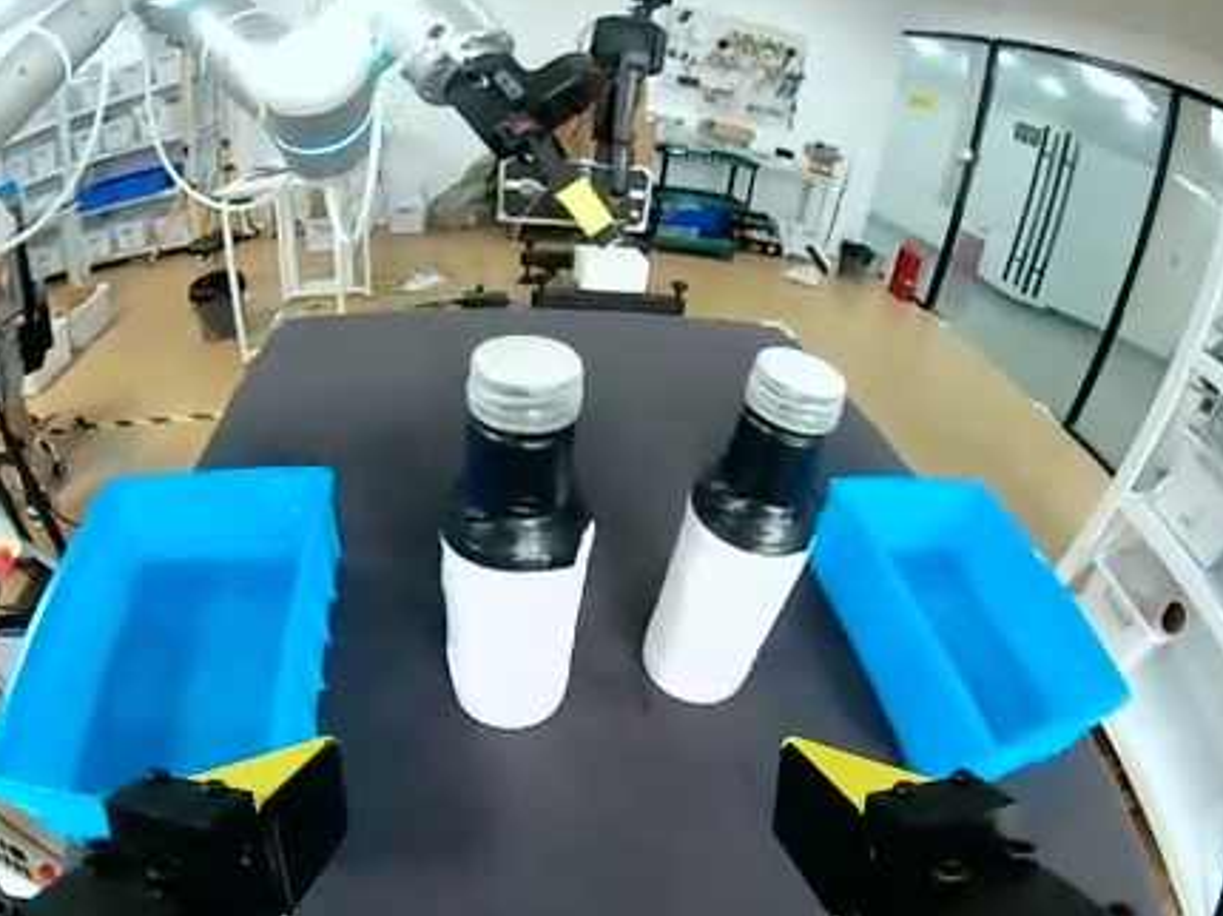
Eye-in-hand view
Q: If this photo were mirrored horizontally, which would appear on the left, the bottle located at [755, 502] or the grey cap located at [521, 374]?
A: The bottle
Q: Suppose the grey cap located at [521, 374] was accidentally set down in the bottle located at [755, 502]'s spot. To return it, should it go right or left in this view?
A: Left
